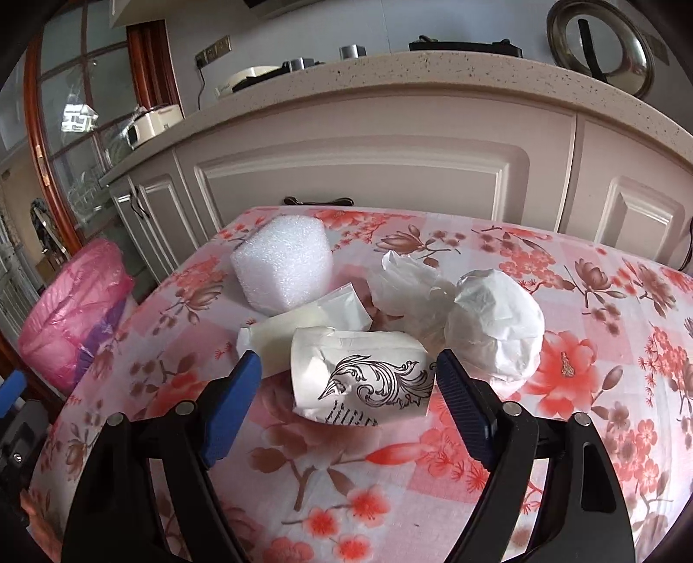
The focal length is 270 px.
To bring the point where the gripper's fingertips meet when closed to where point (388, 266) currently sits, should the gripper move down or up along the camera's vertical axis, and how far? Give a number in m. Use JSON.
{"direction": "up", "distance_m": 0.051}

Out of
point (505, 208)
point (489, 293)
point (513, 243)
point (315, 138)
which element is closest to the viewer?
point (489, 293)

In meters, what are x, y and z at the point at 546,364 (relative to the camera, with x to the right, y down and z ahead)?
(0.138, 0.055, 0.143)

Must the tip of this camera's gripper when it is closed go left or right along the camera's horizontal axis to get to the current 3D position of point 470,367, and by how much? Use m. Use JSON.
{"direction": "right", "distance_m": 0.054}

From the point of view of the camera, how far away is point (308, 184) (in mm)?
404

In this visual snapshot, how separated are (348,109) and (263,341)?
296 millimetres

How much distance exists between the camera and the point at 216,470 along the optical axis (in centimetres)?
12.3

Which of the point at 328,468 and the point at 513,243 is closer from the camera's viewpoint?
the point at 328,468

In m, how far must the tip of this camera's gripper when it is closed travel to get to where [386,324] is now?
0.07

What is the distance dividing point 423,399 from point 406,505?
0.06 m

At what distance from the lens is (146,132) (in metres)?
0.75

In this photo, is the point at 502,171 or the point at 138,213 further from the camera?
the point at 138,213

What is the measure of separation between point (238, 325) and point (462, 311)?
183mm

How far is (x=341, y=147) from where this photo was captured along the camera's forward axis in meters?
0.34

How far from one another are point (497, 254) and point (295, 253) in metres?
0.20

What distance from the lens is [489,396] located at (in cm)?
7.8

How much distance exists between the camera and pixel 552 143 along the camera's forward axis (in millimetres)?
208

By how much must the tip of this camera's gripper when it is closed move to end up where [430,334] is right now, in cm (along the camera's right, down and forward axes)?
(4.3, -1.1, 0.8)

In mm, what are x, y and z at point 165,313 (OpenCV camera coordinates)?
(-207, 31, 250)

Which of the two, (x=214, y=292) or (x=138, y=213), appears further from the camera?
(x=138, y=213)

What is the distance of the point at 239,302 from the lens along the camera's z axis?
0.798 feet

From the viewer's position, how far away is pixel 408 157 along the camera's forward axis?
31.2 cm

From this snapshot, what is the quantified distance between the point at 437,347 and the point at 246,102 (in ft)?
1.32

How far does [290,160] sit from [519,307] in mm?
391

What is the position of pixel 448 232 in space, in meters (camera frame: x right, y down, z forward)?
(0.113, -0.061, 0.283)

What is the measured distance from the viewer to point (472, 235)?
27.2 centimetres

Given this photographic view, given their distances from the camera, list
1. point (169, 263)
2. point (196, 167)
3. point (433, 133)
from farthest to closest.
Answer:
point (169, 263)
point (196, 167)
point (433, 133)
